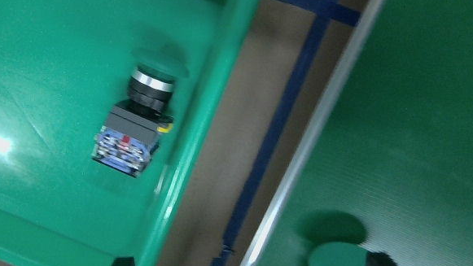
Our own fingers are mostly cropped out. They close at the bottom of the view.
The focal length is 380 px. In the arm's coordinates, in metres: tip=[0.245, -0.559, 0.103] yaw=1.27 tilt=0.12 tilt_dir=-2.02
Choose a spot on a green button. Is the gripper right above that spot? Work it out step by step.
Green button: pixel (336, 263)
Where the gripper would land: (255, 194)
Error right in the image ≈ 0.044 m
Error up in the image ≈ -0.018 m
Image right, in the arm's axes = (cos(yaw), sin(yaw)) = (cos(1.27), sin(1.27)) = (0.296, 0.955)
Image up, in the arm's axes = (-sin(yaw), cos(yaw)) = (-0.955, 0.296)
Move = error right * image right + error up * image up = 0.044 * (0.296, 0.955) + (-0.018) * (-0.955, 0.296) = (0.030, 0.037) m
New position = tip + move = (0.245, -0.559) + (0.030, 0.037) = (0.275, -0.522) m
Length of the move = sqrt(0.030^2 + 0.037^2) = 0.048 m
Lined up (within 0.02 m)? 0.048 >= 0.02, so no
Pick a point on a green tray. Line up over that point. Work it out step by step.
Green tray: pixel (58, 8)
Where the gripper would land: (255, 194)
Error right in the image ≈ -0.132 m
Error up in the image ≈ 0.133 m
Image right, in the arm's axes = (cos(yaw), sin(yaw)) = (cos(1.27), sin(1.27)) = (0.296, 0.955)
Image up, in the arm's axes = (-sin(yaw), cos(yaw)) = (-0.955, 0.296)
Move = error right * image right + error up * image up = -0.132 * (0.296, 0.955) + 0.133 * (-0.955, 0.296) = (-0.166, -0.087) m
New position = tip + move = (0.245, -0.559) + (-0.166, -0.087) = (0.079, -0.646) m
Length of the move = sqrt((-0.166)^2 + (-0.087)^2) = 0.187 m
Lined up to begin with (within 0.02 m)? 0.187 >= 0.02, so no
